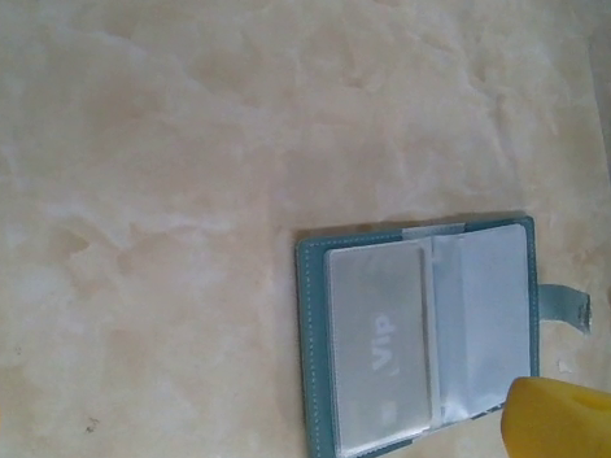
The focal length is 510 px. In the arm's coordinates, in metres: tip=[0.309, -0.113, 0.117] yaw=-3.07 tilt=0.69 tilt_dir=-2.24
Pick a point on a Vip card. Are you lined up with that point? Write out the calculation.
Vip card: pixel (382, 347)
Spot straight below the gripper: (107, 316)
Gap right in the picture: about 0.123 m
Gap up in the picture: about -0.022 m
Picture right, in the arm's axes = (cos(yaw), sin(yaw)) = (cos(-3.07), sin(-3.07)) = (-0.997, -0.072)
Picture up, in the arm's axes = (-sin(yaw), cos(yaw)) = (0.072, -0.997)
Move = gap right * picture right + gap up * picture up = 0.123 * (-0.997, -0.072) + (-0.022) * (0.072, -0.997) = (-0.124, 0.013) m
Goal = tip + move = (0.309, -0.113) + (-0.124, 0.013) = (0.185, -0.100) m
Length of the move = sqrt((-0.124)^2 + 0.013^2) = 0.125 m
Lined up (within 0.02 m)? 0.125 >= 0.02, so no
